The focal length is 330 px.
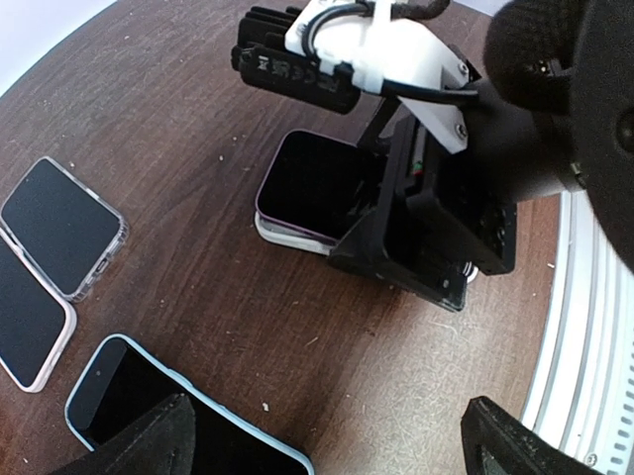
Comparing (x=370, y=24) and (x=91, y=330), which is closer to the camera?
(x=370, y=24)

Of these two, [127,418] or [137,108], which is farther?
[137,108]

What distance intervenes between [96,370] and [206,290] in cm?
9.0

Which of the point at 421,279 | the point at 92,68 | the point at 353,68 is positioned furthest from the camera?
the point at 92,68

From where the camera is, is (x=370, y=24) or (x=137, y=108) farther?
(x=137, y=108)

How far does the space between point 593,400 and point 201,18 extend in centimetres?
57.3

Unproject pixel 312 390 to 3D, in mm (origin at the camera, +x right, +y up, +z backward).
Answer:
(-8, -82, -180)

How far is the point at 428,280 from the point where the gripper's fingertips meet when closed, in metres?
0.067

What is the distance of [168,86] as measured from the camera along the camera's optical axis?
0.925 ft

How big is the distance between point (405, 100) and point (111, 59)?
0.398 m

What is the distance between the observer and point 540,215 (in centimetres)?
23.8

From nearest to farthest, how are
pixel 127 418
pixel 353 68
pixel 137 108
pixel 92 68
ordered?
pixel 353 68 < pixel 127 418 < pixel 137 108 < pixel 92 68

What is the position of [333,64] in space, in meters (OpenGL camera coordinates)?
(0.003, 0.061, -0.100)

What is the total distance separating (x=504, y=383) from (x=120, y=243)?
280mm

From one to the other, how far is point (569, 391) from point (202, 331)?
0.254m

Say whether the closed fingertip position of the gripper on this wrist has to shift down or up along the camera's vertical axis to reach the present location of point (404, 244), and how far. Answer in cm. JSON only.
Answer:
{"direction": "up", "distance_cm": 5.4}

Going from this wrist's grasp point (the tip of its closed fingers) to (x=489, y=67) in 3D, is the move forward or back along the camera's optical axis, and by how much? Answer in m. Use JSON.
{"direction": "back", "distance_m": 0.018}

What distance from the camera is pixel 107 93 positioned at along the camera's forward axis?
0.919 feet

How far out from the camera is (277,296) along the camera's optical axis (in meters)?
0.203

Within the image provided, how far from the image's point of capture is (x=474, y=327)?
19.9cm

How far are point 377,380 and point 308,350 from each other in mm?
45

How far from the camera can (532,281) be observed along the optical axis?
8.40 inches

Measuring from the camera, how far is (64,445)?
14.9cm

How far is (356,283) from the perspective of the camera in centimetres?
20.8

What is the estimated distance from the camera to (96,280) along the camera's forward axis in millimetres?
198

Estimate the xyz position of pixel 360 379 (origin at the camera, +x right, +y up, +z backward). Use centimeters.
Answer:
(2.0, -7.7, -18.4)

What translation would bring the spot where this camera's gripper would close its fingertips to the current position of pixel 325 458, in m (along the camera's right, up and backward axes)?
(-0.001, -0.067, -0.071)
